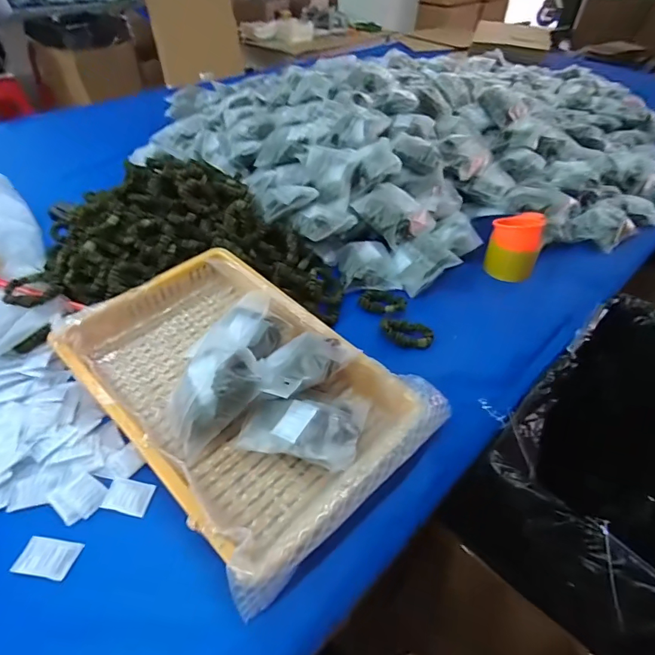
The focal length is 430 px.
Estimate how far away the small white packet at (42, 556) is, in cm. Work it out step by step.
Edge pixels: (9, 571), (84, 545)
Real size ≈ 7.3 cm
Size in pixels = √((84 − 9)² + (571 − 545)²) = 79 px
Depth = focal length × real size / size in pixels = 430 × 7.3 / 79 = 39.7 cm
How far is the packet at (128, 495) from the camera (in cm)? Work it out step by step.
Edge pixels: (107, 491), (150, 503)
Real size ≈ 4.6 cm
Size in pixels = √((150 − 107)² + (503 − 491)²) = 45 px
Depth = focal length × real size / size in pixels = 430 × 4.6 / 45 = 44.0 cm
